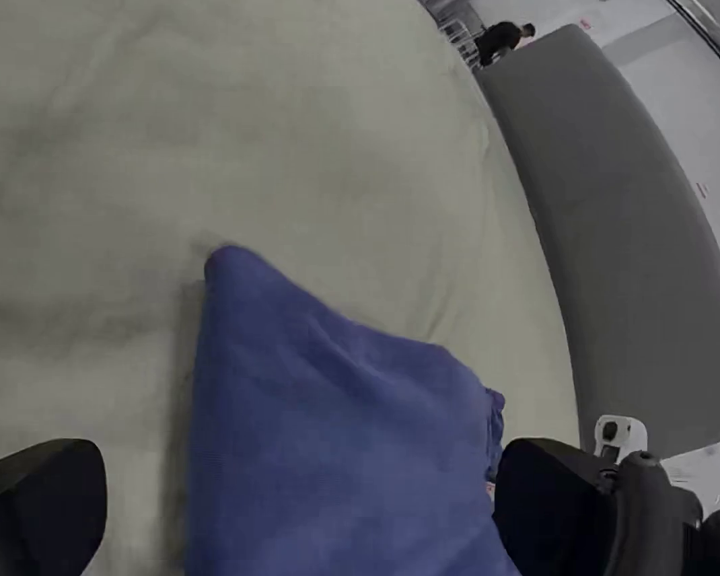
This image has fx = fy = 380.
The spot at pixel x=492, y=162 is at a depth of 80 cm.
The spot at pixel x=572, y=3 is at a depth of 565 cm.
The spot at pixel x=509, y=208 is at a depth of 80 cm.
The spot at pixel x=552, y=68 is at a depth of 110 cm.
